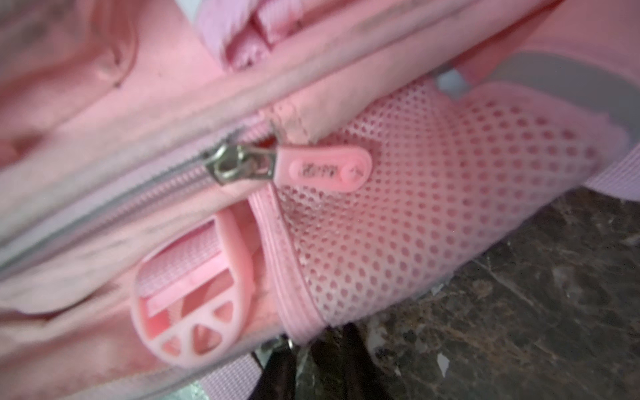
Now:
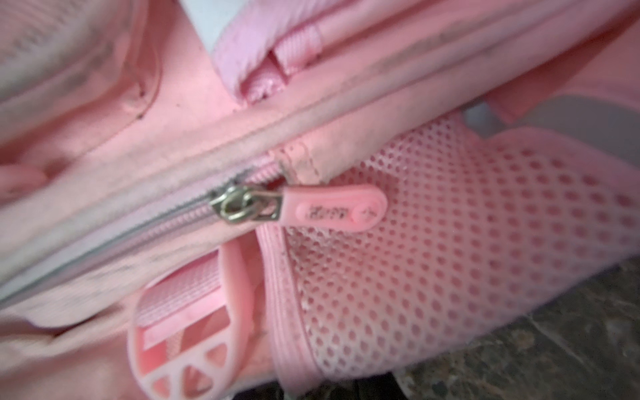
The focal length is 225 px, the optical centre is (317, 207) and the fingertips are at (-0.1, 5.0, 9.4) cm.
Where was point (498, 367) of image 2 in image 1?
[461, 314]
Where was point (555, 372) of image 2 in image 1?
[510, 314]
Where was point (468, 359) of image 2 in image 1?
[434, 308]
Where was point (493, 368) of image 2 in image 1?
[456, 315]
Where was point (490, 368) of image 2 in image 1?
[454, 315]
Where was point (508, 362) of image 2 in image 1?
[469, 309]
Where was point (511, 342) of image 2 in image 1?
[472, 292]
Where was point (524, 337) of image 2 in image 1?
[483, 286]
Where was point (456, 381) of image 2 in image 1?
[424, 328]
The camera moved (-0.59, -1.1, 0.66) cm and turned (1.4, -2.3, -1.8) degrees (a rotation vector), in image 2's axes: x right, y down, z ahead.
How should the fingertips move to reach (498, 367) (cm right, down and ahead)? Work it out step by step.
Match in image 1: (461, 314)
Lens distortion: small
Corrected for the turn = (461, 314) rotated by (-1.4, 2.3, 1.8) degrees = (472, 329)
Disparity in y = 329 − 367 = -38 px
Pixels from centre = 329 − 207 = 122 px
Depth = (focal length × move down − pixels from centre × move ahead) ÷ disparity = (225 × (-1.1) − 122 × 0.66) ÷ (-38) = (-247.5 − 80.52) ÷ (-38) = -328.02 ÷ (-38) = 8.6 cm
Right of the camera ≈ 7.0 cm
Down from the camera ≈ 5.8 cm
Offset = (right, down, depth) − fingertips = (7.0, 5.8, 8.6) − (-0.1, 5.0, 9.4) = (7.1, 0.8, -0.8) cm
Would closing now pinch that exact spot? no
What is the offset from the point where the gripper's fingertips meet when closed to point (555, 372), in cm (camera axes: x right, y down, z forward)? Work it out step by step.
Match in image 1: (510, 314)
Lens distortion: small, but non-square pixels can throw off triangulation
Depth by eye ≈ 8.8 cm
Right of the camera ≈ 9.4 cm
Down from the camera ≈ 6.0 cm
Offset = (right, down, depth) − fingertips = (9.4, 6.0, 8.8) − (-0.1, 5.0, 9.4) = (9.5, 1.0, -0.6) cm
Would closing now pinch that exact spot? no
